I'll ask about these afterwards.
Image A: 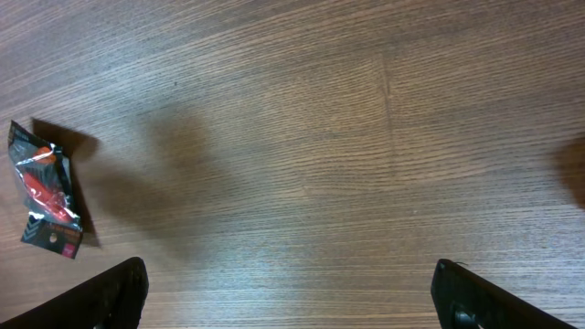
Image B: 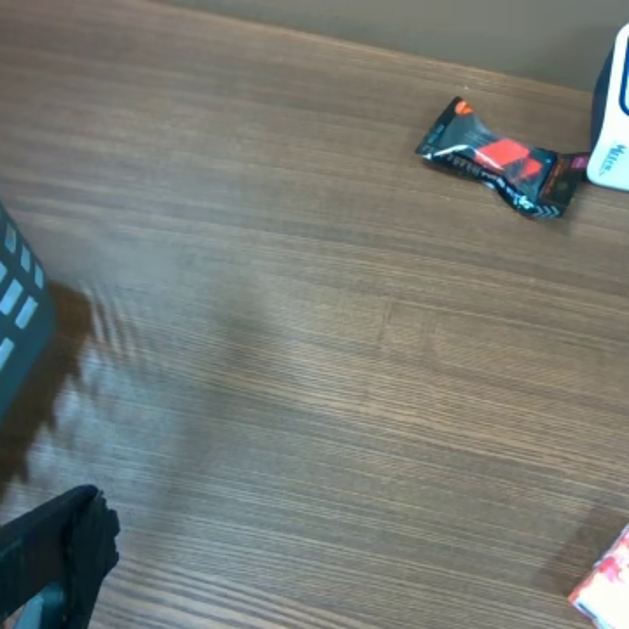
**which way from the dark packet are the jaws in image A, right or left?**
right

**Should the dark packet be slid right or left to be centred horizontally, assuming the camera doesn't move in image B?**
left

